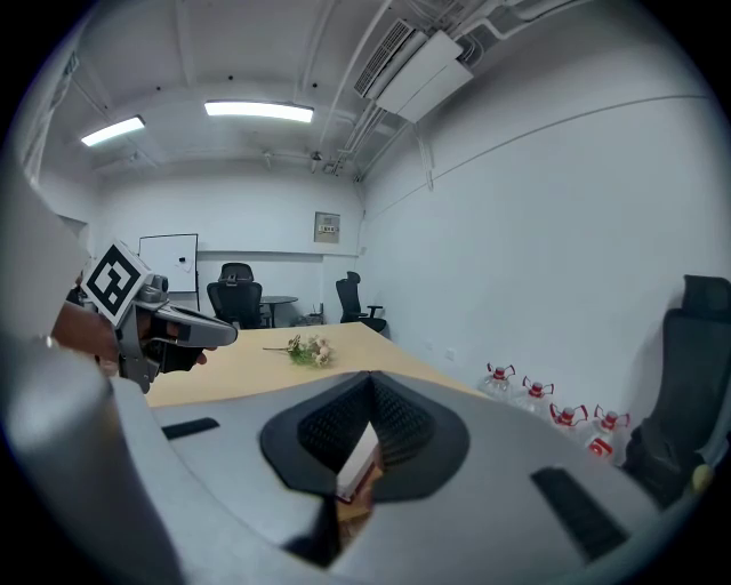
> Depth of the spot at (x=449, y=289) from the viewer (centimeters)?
I'd say 146.0 cm.
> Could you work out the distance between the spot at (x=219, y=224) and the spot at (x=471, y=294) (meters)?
Around 3.497 m.
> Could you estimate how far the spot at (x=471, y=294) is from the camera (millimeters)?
Maybe 1260 mm.
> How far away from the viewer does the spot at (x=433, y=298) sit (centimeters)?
It's roughly 164.2 cm from the lens.
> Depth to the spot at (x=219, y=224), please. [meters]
Approximately 2.132 m.
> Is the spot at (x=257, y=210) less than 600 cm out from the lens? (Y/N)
Y
